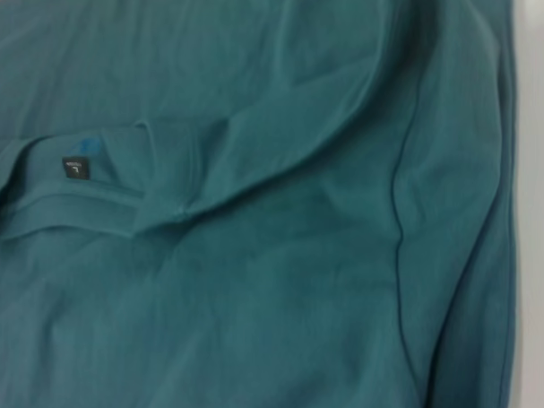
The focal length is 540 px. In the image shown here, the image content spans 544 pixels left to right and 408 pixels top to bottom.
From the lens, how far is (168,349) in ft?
0.92

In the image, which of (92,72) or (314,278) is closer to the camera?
(314,278)

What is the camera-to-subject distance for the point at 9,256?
1.234 ft

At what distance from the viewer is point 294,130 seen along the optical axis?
308 mm

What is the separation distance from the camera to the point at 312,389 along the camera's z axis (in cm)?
23.6

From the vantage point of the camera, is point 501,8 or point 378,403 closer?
point 378,403

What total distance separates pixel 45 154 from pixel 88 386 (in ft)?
0.62

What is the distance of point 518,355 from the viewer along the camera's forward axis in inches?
8.42

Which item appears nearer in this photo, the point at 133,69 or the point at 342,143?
the point at 342,143

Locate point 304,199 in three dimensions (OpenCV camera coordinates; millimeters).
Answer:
(17, -2, 285)

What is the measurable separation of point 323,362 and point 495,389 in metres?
0.07

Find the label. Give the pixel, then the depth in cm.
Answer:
(77,167), 38.1 cm

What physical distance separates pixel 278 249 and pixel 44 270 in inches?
6.70

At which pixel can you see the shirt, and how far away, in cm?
(272, 259), 27.5 cm

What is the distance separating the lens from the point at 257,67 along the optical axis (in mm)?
345

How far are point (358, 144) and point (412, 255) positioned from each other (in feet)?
0.23

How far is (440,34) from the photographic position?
11.30 inches

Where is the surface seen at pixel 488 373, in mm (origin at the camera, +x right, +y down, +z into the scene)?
(86, 67, 215)

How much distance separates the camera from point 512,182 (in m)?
0.24
